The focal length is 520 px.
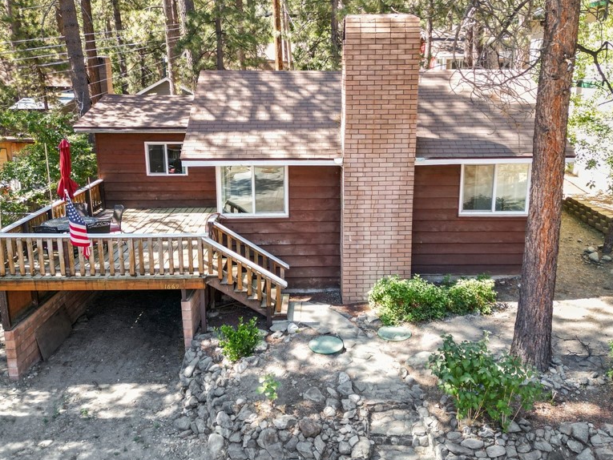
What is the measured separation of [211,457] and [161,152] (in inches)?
304

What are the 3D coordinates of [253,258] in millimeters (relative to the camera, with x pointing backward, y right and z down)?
(-10141, -1017, 539)

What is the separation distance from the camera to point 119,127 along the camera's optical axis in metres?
11.8

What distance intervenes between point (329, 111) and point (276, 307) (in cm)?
402

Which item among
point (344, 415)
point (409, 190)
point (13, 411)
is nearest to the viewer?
point (344, 415)

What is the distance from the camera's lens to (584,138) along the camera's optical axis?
10888 mm

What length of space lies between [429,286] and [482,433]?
3265 mm

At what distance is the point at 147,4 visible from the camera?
23.3m

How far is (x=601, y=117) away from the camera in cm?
1043

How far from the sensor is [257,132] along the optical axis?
9.81 meters

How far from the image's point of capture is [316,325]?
8.67m

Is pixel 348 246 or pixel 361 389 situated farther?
pixel 348 246

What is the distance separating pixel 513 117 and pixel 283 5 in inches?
445

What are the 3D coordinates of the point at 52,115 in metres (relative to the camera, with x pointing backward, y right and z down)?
(-13.43, -6.53, -2.95)

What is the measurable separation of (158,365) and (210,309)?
1.42m

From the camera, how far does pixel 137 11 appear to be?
2219 centimetres

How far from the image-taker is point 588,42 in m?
11.2

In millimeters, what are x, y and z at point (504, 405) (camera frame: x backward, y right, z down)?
(-5880, 2207, 1953)

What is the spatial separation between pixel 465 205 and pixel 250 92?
4978mm

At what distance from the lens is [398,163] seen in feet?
30.5

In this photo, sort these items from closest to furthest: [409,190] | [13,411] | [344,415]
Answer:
[344,415] < [13,411] < [409,190]

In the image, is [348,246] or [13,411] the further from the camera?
[348,246]

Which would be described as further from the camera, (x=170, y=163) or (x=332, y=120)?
(x=170, y=163)
